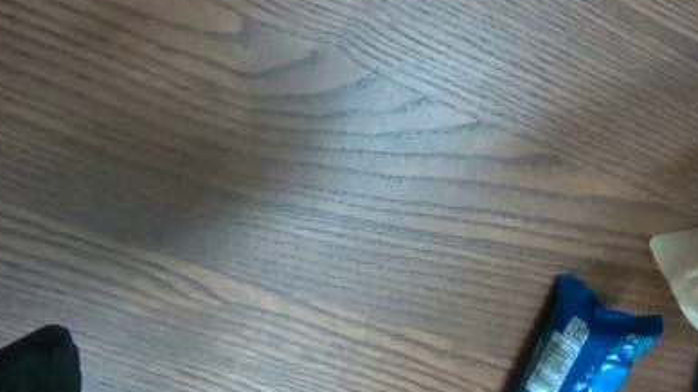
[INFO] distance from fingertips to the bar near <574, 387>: 10 in
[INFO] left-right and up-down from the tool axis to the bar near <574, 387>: right by 4 in, then down by 7 in
